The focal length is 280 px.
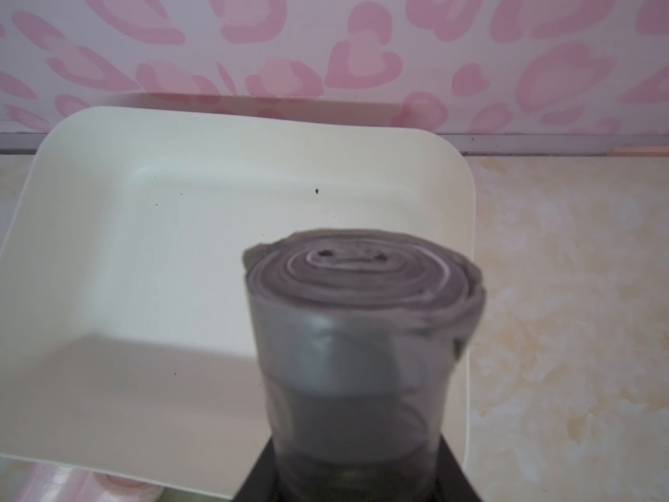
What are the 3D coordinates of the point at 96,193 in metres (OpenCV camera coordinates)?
(-0.223, -0.051, 0.277)

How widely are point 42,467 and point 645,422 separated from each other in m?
0.50

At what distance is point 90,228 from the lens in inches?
10.72

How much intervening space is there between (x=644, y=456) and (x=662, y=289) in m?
0.14

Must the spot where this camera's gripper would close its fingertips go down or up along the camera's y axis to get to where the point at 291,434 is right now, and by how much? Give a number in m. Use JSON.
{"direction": "up", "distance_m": 0.017}

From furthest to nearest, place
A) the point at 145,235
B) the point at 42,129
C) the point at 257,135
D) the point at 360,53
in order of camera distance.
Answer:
the point at 42,129, the point at 145,235, the point at 257,135, the point at 360,53

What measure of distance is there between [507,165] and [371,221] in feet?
0.50

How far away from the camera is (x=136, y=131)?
10.42 inches

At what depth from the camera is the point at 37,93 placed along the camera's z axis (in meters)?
0.31

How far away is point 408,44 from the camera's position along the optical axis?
0.22 metres

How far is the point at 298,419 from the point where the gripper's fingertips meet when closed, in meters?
0.05

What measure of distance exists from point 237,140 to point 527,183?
0.29 m

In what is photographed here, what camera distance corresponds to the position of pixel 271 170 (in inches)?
11.62

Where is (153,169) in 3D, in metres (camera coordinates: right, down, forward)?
(-0.185, -0.078, 0.299)

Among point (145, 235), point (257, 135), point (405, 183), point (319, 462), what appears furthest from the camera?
point (145, 235)

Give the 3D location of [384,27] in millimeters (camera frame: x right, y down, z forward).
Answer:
(38, -157, 211)

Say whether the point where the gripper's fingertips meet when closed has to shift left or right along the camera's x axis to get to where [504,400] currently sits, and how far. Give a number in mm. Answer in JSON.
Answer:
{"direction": "right", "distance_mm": 148}

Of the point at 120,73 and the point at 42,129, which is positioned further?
the point at 42,129

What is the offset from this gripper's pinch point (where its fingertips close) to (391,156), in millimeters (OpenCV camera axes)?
(46, -129, 153)

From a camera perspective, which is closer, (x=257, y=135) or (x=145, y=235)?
(x=257, y=135)

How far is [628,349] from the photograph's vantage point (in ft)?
0.80

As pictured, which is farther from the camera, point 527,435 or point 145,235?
point 145,235

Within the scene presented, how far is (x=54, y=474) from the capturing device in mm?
228

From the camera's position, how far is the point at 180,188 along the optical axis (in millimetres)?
311

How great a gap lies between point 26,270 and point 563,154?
508mm

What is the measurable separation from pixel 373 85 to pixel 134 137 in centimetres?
22.4

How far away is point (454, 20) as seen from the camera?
201 millimetres
